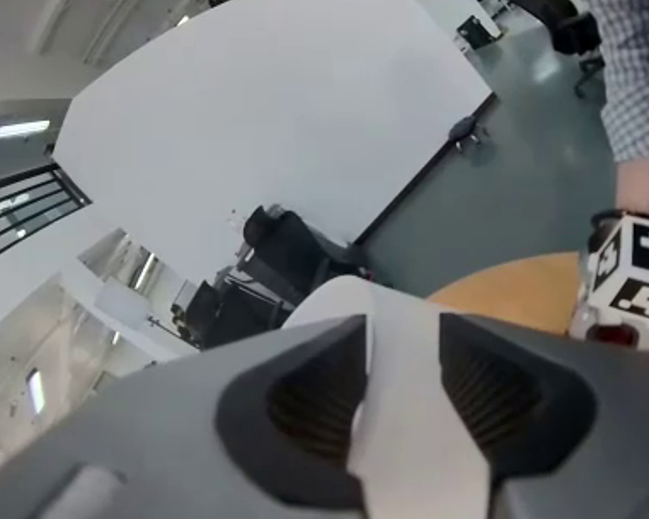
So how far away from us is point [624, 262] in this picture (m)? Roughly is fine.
0.12

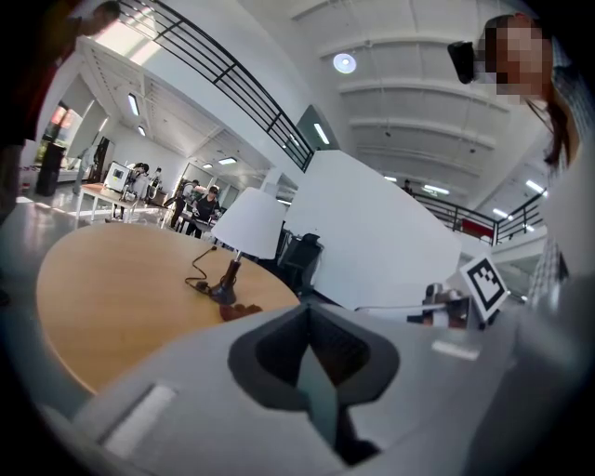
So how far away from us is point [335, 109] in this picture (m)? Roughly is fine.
3.44

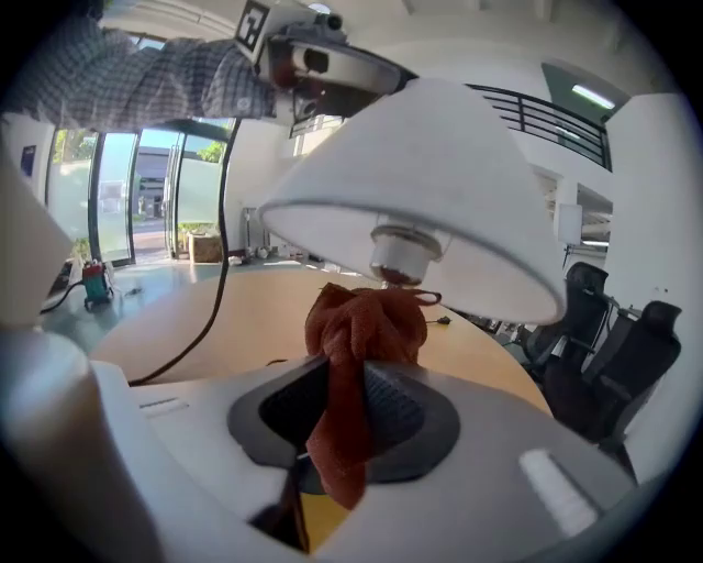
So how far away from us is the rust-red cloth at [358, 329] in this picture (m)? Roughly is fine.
0.11

